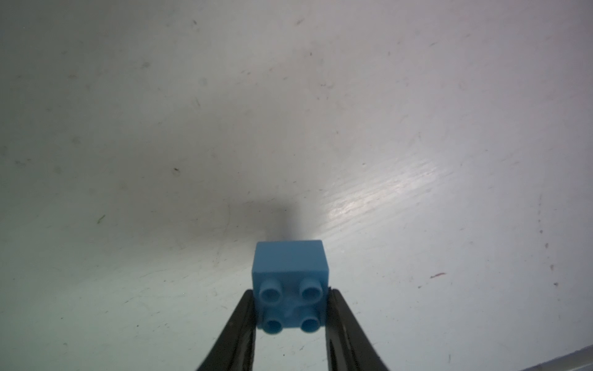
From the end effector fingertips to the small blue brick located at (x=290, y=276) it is 18 mm.
